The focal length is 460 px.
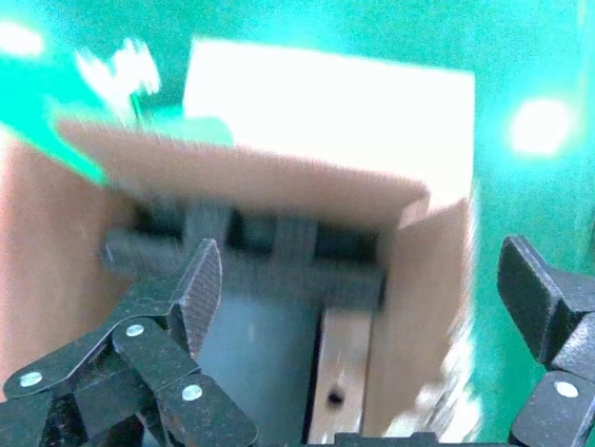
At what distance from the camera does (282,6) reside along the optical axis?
0.48 m

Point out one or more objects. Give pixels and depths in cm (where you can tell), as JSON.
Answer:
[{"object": "carton", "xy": [30, 285]}, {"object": "cardboard box", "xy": [343, 374], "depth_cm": 44.8}]

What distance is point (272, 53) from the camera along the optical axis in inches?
18.77

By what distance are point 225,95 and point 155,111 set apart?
0.07 metres

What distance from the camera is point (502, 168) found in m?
0.48

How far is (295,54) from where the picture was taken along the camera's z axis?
478mm

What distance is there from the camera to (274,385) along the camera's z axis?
0.45 m

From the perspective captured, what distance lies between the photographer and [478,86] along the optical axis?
483 mm

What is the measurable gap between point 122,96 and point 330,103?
207 mm

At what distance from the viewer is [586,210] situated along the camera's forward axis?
47.8cm

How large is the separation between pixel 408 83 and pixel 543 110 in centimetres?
15.5

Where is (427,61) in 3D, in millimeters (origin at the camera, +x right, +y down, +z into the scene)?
(139, -173, 484)

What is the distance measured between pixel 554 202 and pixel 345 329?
0.26 metres

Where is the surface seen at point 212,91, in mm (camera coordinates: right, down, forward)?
(-85, -133, 471)

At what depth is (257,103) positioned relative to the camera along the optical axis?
0.47 meters
